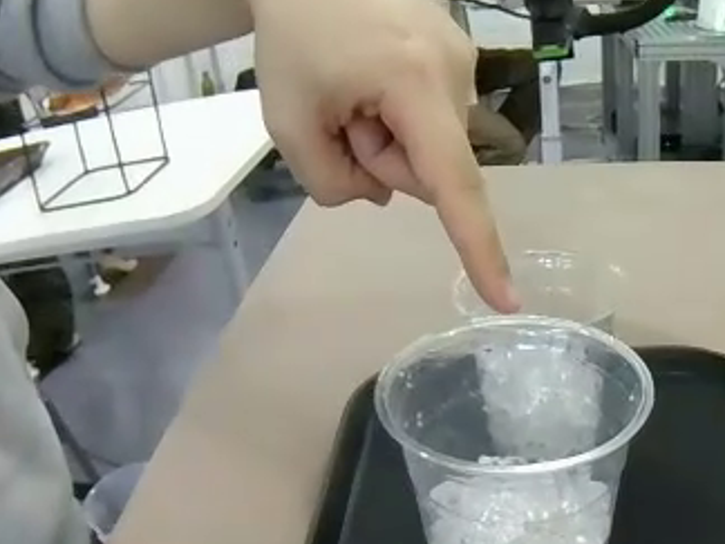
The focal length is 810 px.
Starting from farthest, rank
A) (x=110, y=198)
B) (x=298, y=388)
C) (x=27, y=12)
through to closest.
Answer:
(x=110, y=198) > (x=298, y=388) > (x=27, y=12)

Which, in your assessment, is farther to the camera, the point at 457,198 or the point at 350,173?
the point at 350,173

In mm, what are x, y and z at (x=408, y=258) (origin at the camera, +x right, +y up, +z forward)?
(40, 12, 710)

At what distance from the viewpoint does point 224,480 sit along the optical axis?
47.9 centimetres

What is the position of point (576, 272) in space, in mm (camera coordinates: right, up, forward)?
(115, 1, 430)

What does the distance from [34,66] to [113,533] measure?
26.4cm

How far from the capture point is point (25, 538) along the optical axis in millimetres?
408

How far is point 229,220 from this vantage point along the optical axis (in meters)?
1.156

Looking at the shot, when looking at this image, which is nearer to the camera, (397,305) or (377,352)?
(377,352)

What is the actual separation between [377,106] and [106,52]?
6.20 inches

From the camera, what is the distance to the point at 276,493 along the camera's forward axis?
18.09 inches

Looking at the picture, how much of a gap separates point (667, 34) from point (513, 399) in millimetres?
2120

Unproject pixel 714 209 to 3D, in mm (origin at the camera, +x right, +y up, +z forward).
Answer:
(334, 66, 727)

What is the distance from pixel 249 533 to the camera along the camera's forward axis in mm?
434

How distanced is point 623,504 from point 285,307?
34.4 centimetres

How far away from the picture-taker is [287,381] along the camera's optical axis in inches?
22.26

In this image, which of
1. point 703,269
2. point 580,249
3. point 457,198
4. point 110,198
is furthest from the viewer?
point 110,198

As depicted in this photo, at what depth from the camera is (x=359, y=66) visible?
11.62 inches

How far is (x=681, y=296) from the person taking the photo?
0.588 metres

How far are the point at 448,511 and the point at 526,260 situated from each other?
0.226 m

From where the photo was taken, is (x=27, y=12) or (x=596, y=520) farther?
(x=27, y=12)

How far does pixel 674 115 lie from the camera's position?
2586 mm

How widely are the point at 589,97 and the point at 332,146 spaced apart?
129.52 inches
